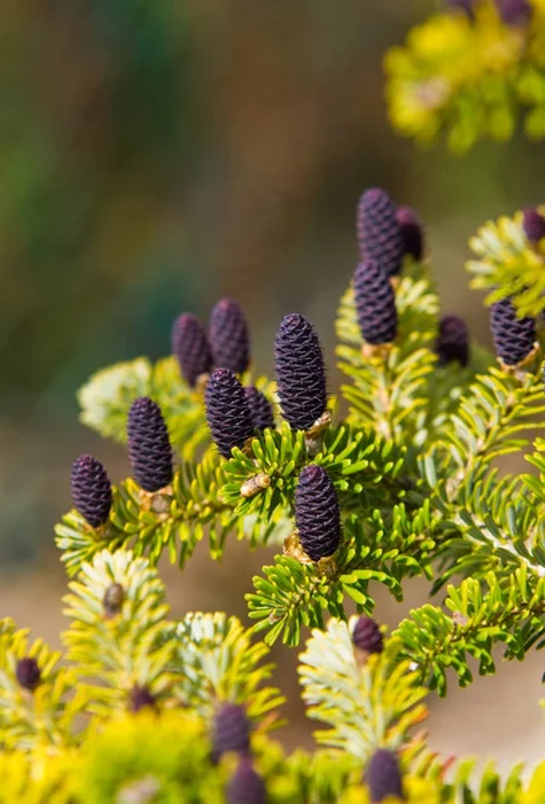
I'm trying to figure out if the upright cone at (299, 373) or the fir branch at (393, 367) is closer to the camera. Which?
upright cone
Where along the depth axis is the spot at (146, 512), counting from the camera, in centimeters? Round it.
56
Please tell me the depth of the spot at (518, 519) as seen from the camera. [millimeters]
539
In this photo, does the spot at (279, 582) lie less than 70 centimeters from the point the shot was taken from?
yes
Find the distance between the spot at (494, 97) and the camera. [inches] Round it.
22
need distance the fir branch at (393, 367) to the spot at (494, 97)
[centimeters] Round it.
13
